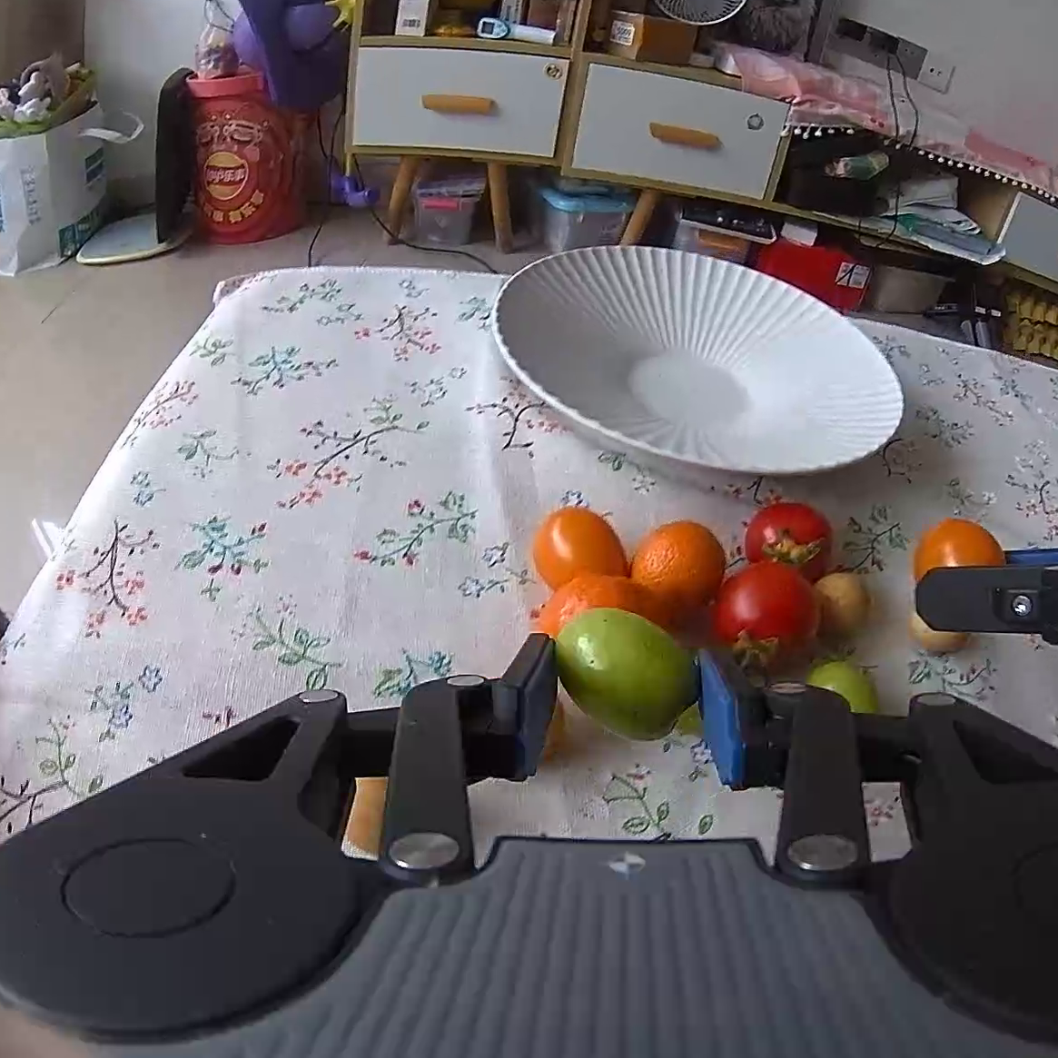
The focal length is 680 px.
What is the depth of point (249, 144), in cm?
97.1
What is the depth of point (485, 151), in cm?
103.2
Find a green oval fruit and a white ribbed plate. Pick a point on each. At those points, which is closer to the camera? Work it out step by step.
Green oval fruit: at (623, 670), depth ≈ 13.9 cm
White ribbed plate: at (673, 354), depth ≈ 37.1 cm
Compare the depths: 13.9 < 37.1
Closer to the camera: green oval fruit
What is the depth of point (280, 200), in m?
1.084
